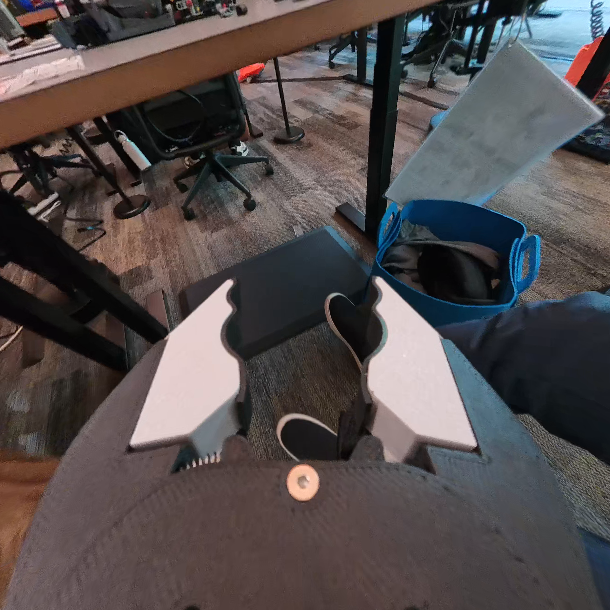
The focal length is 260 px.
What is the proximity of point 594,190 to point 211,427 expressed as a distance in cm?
182.1

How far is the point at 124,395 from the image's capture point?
2.78 inches

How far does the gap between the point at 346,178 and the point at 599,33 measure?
5.137 ft

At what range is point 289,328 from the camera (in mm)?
980

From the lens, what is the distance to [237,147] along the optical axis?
1.80 meters

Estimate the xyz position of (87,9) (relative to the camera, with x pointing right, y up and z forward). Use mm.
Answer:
(-310, 422, 365)

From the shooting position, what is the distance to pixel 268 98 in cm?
265.3

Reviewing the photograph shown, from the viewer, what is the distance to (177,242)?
1.44 meters

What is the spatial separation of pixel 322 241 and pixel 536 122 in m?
0.79

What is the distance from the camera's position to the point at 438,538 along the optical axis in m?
0.04

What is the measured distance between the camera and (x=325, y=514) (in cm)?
4.5

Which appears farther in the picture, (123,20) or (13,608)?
(123,20)

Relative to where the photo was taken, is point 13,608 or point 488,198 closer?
point 13,608

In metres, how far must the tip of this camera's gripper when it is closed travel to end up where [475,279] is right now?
0.71

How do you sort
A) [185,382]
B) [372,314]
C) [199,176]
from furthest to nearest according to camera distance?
[199,176] > [372,314] > [185,382]

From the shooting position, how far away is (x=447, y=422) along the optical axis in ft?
0.21

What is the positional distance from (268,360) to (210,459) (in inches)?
34.78

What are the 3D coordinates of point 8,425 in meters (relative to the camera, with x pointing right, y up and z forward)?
(-1.097, -0.446, 0.947)

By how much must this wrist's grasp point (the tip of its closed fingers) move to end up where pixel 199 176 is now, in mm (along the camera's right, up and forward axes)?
(-622, 740, 1349)

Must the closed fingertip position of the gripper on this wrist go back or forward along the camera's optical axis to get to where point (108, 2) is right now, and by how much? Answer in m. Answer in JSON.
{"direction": "forward", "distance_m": 0.207}

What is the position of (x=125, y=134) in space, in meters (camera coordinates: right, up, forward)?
(-1.369, 1.301, 1.950)

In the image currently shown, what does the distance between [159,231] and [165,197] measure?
38.8 centimetres

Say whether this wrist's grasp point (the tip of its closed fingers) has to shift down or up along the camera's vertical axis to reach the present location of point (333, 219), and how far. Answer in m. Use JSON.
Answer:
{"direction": "up", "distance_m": 0.433}

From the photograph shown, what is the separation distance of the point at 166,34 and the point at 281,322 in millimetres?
793

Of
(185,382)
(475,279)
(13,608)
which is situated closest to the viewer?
(13,608)

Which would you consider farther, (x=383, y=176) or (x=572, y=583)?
(x=383, y=176)

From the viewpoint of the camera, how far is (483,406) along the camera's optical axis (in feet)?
0.22
